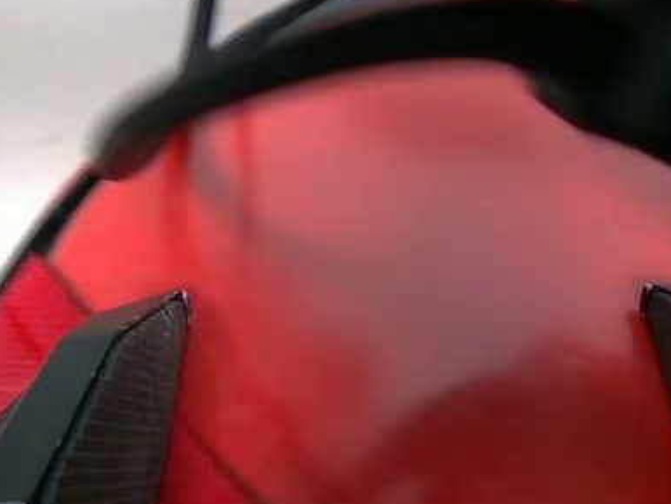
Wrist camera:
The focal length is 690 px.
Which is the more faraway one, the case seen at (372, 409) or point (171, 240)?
It's point (171, 240).
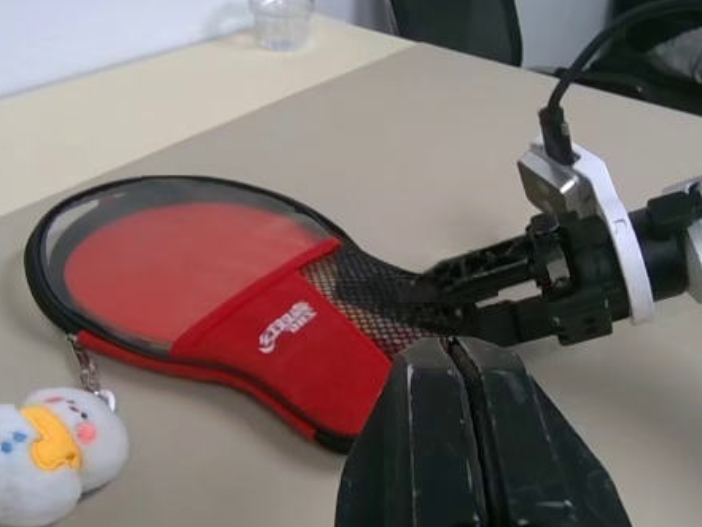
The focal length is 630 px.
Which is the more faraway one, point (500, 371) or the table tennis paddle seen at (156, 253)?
It's the table tennis paddle seen at (156, 253).
